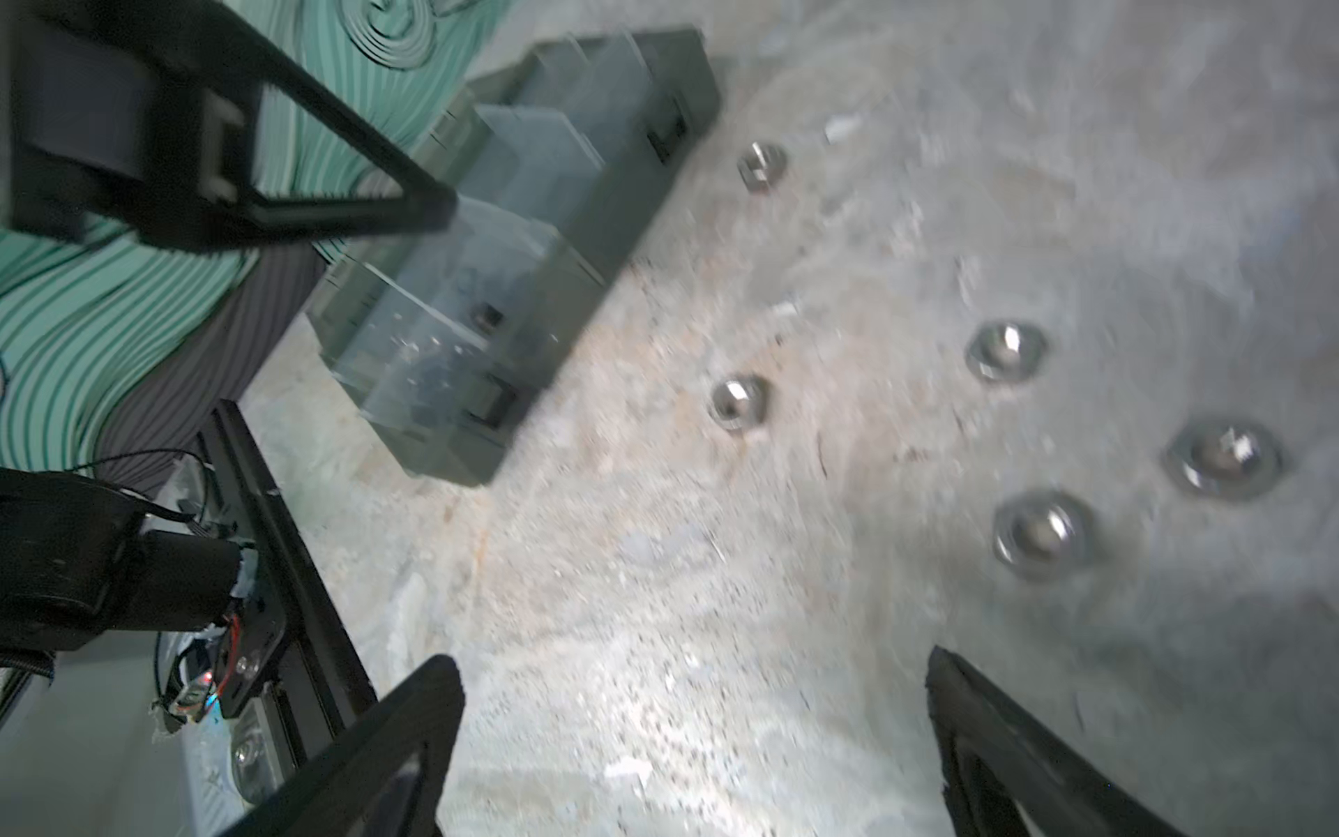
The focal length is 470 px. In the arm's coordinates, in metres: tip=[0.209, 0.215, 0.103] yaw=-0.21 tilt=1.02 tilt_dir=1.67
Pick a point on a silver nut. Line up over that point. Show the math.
Silver nut: pixel (1224, 457)
Spot straight below the gripper: (804, 674)
Error right in the image ≈ 0.134 m
Error up in the image ≈ 0.052 m
Image right, in the arm's axes = (cos(yaw), sin(yaw)) = (cos(-0.21), sin(-0.21)) = (0.978, -0.208)
Image up, in the arm's axes = (-sin(yaw), cos(yaw)) = (0.208, 0.978)
Move = error right · image right + error up · image up = 0.134 · (0.978, -0.208) + 0.052 · (0.208, 0.978) = (0.142, 0.023) m
Goal = tip + move = (0.209, 0.215) + (0.142, 0.023) = (0.351, 0.238) m
Distance to move = √(0.142² + 0.023²) = 0.144 m
Lined up already (within 0.02 m)? 0.144 ≥ 0.02, so no
